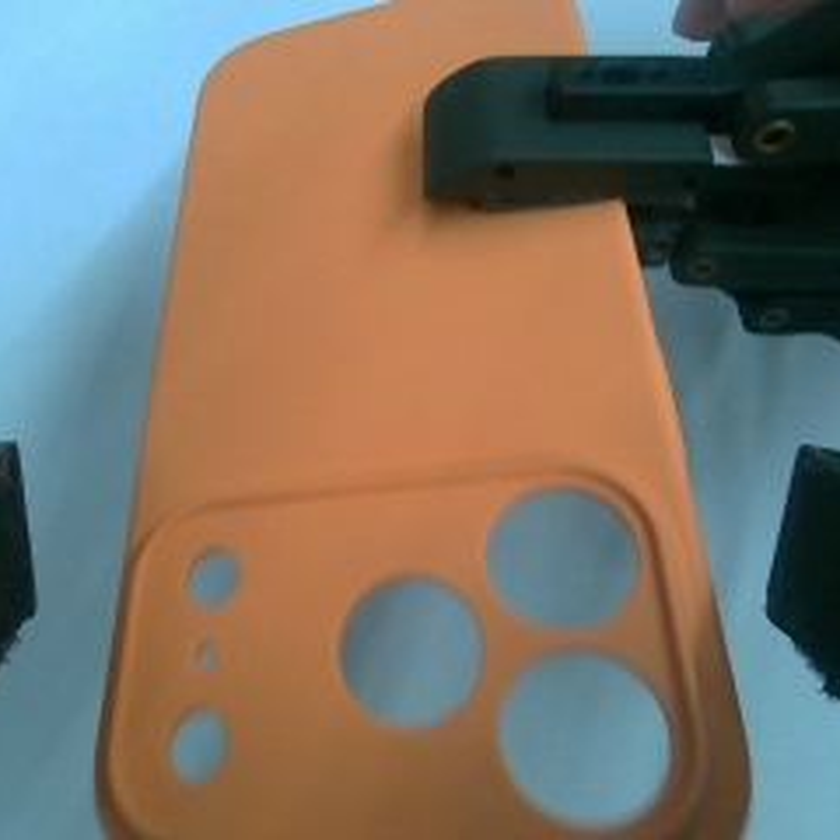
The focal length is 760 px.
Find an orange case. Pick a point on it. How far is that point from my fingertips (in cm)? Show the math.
Where the fingertips would meet: pixel (401, 463), depth ≈ 11.2 cm
Orange case: pixel (397, 404), depth ≈ 11.9 cm
Forward = object depth - fingertip depth = 11.9 - 11.2 = 0.7 cm
Right of the fingertips ≈ 0.0 cm
Down from the fingertips ≈ -0.9 cm
Straight-line distance = sqrt(forward^2 + right^2 + down^2) = sqrt(0.7^2 + 0.0^2 + (-0.9)^2) = 1.1 cm
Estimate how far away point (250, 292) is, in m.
0.136
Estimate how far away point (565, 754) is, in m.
0.178
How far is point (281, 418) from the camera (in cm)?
12.2
